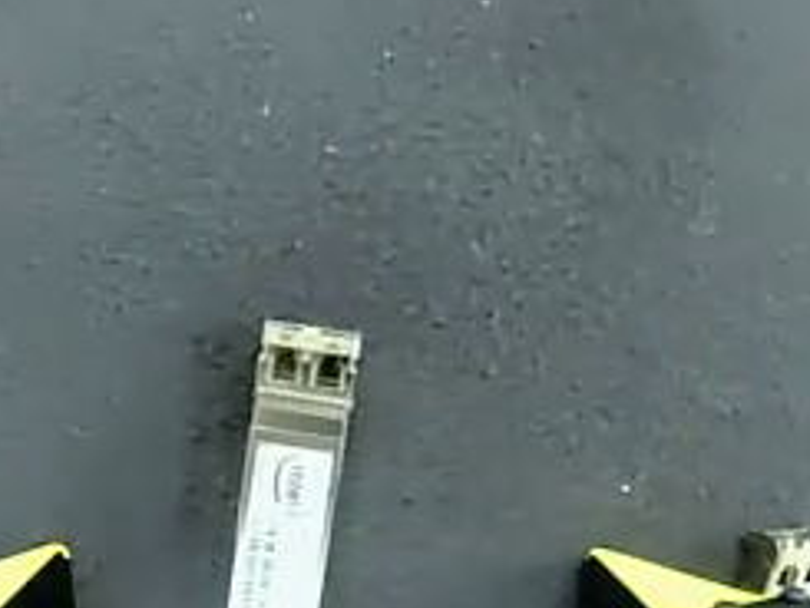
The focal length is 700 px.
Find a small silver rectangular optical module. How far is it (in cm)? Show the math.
Location: (285, 560)
Edges: (240, 499), (332, 511)
Size in the image = sqrt((332 - 240)**2 + (511 - 499)**2) = 93 px
Actual size ~ 1.4 cm
Distance from the camera = focal length * actual size / size in the image = 700 * 1.4 / 93 = 10.5 cm
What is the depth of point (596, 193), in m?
0.106
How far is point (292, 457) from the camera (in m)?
0.099
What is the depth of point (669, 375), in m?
0.103
